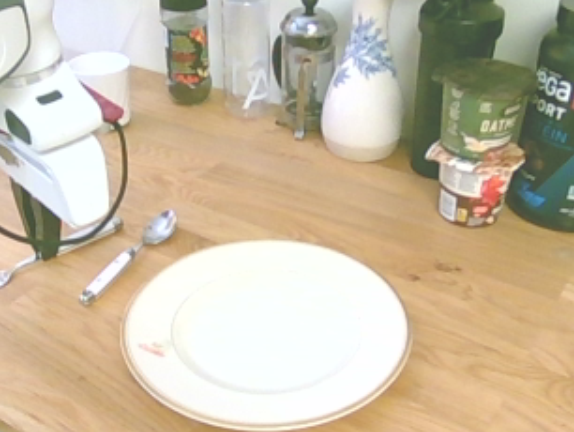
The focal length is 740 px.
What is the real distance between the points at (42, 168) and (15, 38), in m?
0.13
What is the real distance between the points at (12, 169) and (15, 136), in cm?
8.8
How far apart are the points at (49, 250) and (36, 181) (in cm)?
11.0
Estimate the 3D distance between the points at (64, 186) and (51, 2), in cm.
14.2
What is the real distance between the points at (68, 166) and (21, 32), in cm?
11.1
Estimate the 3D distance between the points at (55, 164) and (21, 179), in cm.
9.2
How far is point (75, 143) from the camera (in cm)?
60.9
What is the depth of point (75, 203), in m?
0.62
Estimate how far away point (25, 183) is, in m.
0.67
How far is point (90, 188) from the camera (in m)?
0.62
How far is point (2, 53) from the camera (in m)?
0.52
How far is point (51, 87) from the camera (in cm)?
60.4
